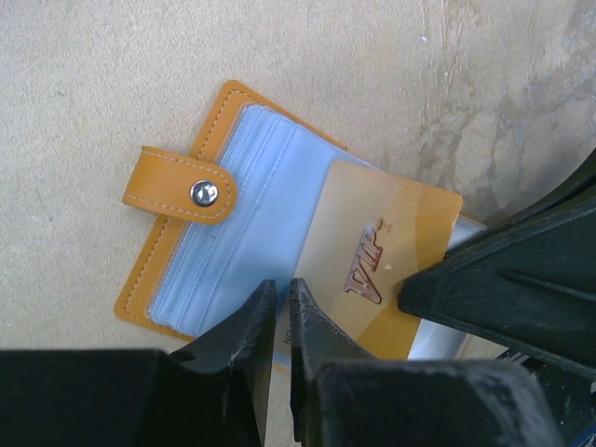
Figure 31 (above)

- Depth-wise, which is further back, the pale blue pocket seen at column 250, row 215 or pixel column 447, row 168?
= pixel column 447, row 168
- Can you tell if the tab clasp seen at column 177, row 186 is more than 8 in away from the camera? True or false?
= false
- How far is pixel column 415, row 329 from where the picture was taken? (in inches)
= 6.2
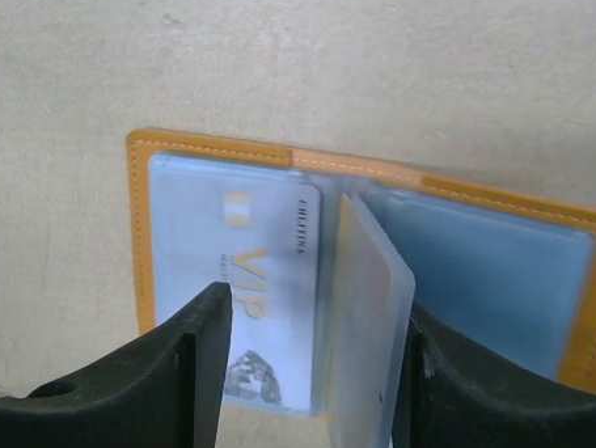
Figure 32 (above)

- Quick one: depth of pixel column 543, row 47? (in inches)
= 5.2
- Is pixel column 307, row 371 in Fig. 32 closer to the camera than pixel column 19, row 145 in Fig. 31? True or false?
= false
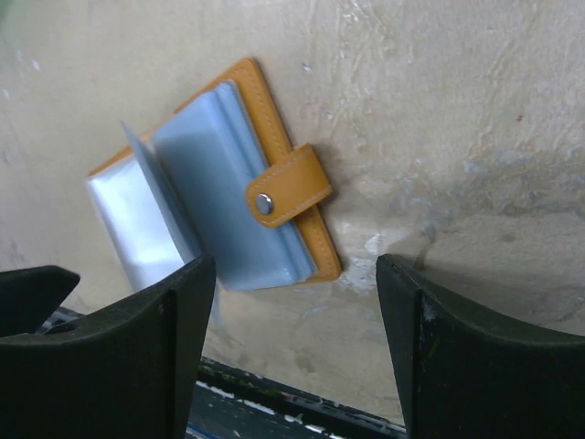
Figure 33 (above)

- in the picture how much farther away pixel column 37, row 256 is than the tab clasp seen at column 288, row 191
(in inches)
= 10.6
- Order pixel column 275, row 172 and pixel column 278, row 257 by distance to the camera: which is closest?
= pixel column 275, row 172
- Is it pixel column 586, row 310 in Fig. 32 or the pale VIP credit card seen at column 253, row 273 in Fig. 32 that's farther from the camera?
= pale VIP credit card seen at column 253, row 273 in Fig. 32
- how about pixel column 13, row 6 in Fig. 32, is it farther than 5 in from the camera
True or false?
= true
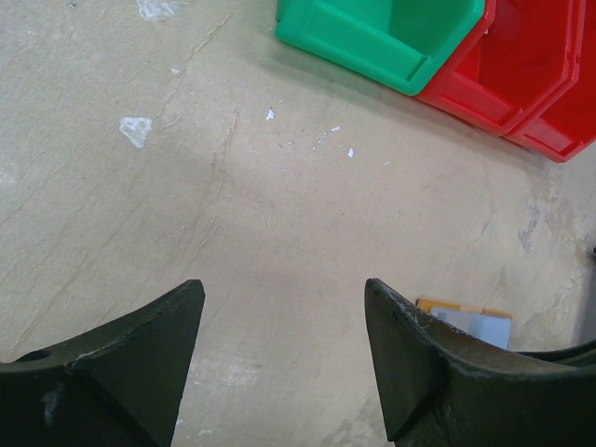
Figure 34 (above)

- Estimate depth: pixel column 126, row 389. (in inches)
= 3.2
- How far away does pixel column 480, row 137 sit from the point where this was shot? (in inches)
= 14.3
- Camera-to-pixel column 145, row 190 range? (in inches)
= 8.0
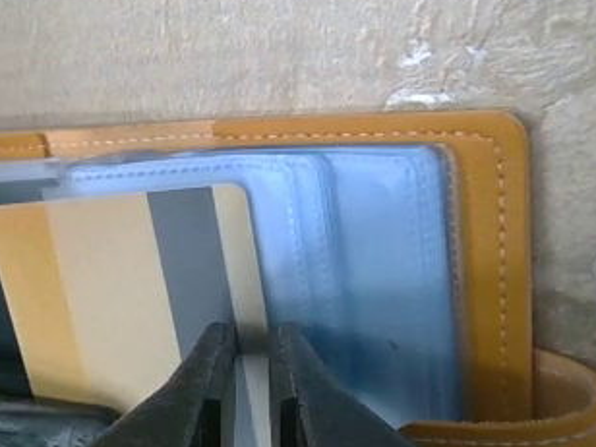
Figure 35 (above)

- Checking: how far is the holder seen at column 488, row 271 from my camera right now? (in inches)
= 5.0
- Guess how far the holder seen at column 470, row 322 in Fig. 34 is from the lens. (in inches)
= 14.3
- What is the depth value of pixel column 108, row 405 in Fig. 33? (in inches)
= 2.7
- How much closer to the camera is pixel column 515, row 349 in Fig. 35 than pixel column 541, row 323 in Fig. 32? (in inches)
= 0.8
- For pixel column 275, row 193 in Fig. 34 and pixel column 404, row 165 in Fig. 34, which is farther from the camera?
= pixel column 404, row 165 in Fig. 34
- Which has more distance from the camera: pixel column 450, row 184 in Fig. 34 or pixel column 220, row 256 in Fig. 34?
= pixel column 450, row 184 in Fig. 34
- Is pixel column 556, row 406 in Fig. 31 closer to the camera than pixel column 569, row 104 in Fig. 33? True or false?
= false
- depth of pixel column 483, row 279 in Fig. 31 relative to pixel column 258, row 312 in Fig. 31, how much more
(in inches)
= 1.0
